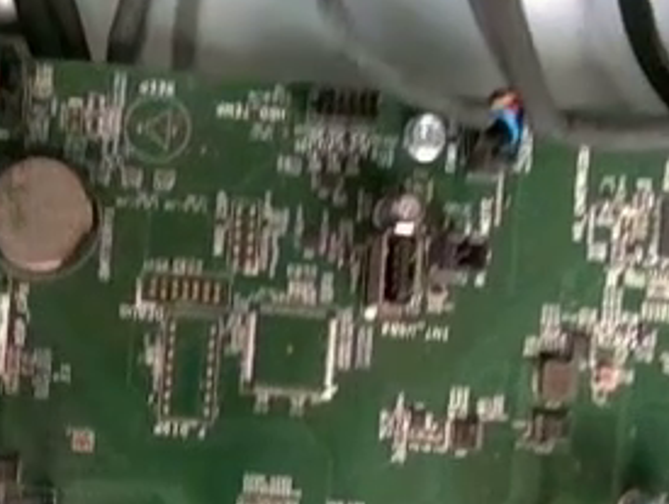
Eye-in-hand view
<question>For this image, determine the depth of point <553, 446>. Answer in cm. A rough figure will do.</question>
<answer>19 centimeters.</answer>
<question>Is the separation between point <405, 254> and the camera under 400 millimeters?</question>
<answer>Yes.</answer>
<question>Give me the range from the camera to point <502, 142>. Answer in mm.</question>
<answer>176 millimeters.</answer>
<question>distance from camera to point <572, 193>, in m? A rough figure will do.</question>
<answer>0.19 meters.</answer>
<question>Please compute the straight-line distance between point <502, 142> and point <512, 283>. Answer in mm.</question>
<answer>29 millimeters.</answer>
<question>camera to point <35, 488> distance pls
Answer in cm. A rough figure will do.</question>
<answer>17 centimeters.</answer>
